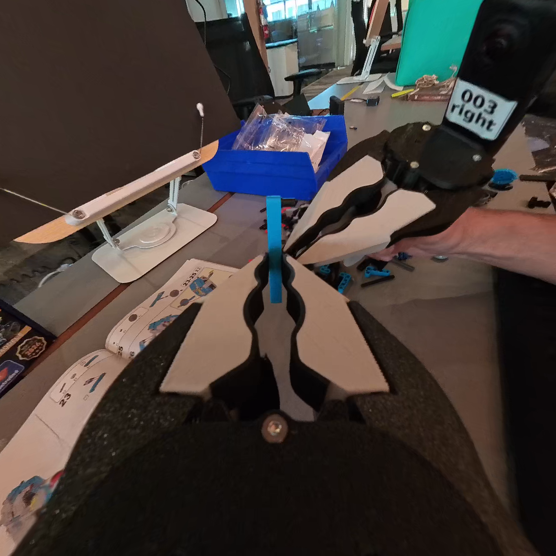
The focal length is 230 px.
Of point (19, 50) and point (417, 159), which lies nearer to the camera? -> point (417, 159)
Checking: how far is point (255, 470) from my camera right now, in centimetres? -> 5 centimeters
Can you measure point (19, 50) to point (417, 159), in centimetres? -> 43 centimeters
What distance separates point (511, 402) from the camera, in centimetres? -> 20 centimeters
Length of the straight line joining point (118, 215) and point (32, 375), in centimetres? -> 217 centimeters
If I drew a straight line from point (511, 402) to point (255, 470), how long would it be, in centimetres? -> 26 centimeters
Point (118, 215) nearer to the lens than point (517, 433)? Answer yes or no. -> no
